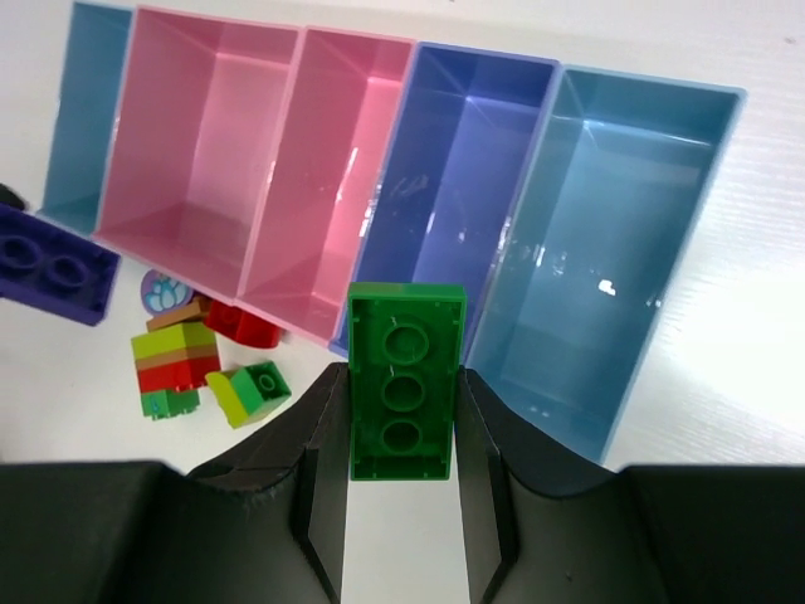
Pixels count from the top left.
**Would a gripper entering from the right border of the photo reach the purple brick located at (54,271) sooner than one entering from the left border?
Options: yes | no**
no

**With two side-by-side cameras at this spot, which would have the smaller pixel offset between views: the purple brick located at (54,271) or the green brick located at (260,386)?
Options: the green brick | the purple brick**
the green brick

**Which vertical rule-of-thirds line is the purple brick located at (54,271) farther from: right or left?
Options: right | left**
right

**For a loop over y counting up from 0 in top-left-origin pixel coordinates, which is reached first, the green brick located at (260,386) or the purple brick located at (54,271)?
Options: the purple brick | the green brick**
the purple brick

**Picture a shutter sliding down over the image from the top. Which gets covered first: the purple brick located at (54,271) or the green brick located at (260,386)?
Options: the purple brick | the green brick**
the purple brick

